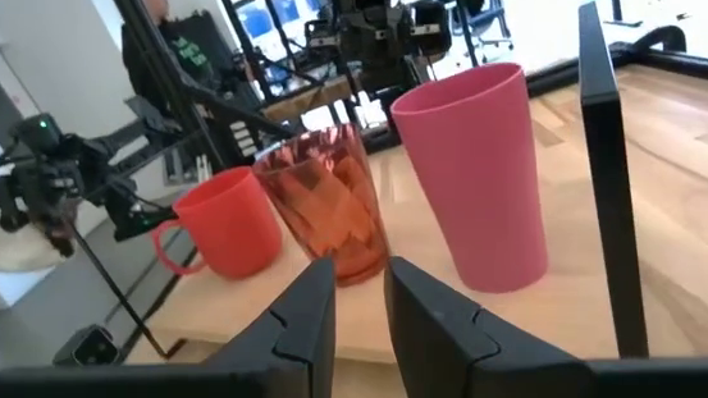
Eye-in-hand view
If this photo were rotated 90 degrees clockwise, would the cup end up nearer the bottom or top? Top
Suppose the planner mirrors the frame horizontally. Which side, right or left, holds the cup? Right
